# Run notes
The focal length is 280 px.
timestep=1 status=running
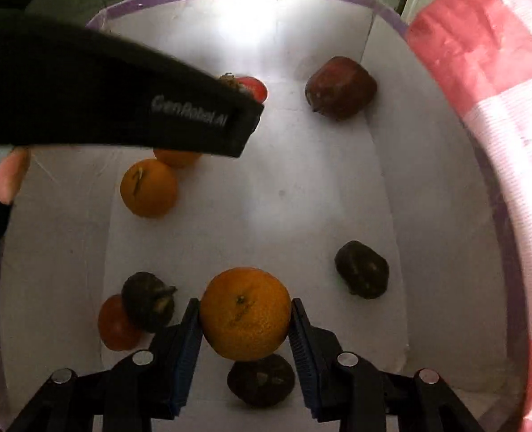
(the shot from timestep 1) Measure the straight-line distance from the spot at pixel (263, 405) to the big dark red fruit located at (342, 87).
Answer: 0.248 metres
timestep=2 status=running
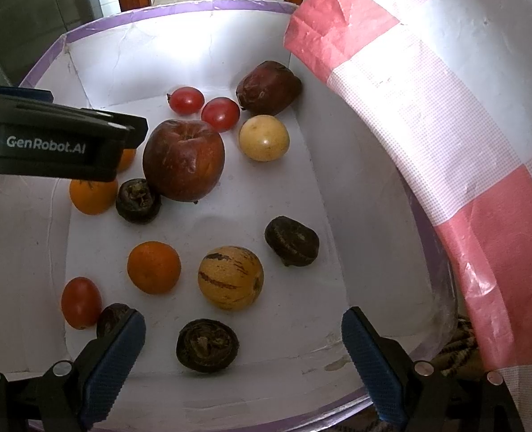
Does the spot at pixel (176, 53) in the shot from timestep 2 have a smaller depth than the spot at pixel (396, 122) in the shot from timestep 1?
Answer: no
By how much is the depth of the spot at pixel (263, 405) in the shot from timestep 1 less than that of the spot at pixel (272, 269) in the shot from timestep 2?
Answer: 0.064 metres
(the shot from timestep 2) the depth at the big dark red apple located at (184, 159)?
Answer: 0.186 metres
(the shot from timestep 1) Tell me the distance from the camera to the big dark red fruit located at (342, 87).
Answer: 0.212 metres
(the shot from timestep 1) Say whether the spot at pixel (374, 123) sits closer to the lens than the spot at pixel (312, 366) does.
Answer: no
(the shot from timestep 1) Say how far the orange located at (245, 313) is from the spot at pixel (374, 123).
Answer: 0.210 metres
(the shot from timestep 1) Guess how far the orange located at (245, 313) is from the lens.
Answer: 0.095 metres
